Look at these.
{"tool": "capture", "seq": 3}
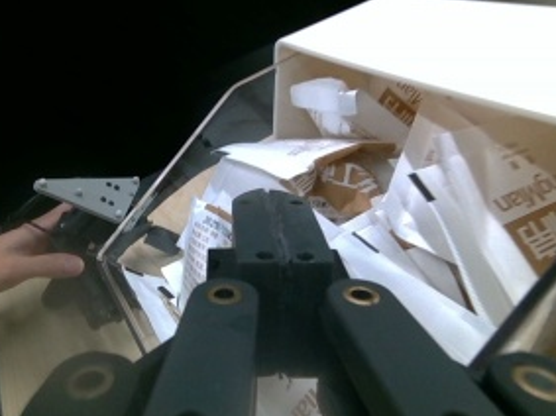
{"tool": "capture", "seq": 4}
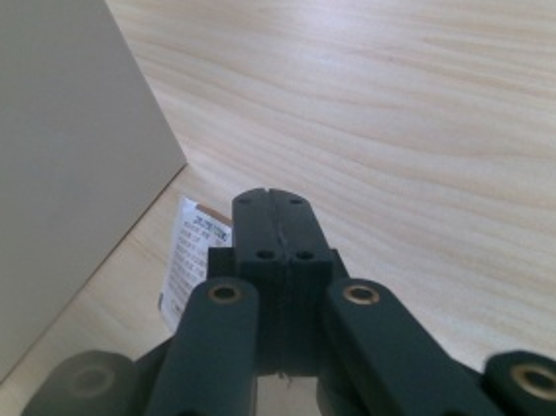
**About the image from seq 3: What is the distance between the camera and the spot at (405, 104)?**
177 mm

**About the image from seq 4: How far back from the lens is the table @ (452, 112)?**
193 mm

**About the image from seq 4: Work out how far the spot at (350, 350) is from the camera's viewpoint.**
64 mm

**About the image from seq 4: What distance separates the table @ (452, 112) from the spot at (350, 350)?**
157 mm

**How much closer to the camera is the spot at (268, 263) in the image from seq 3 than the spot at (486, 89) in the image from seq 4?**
115 mm

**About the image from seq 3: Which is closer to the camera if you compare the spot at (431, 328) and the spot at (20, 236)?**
the spot at (431, 328)

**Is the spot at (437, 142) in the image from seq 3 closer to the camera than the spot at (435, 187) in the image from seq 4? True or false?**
true

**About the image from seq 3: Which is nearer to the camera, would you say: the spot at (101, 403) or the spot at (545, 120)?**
the spot at (101, 403)

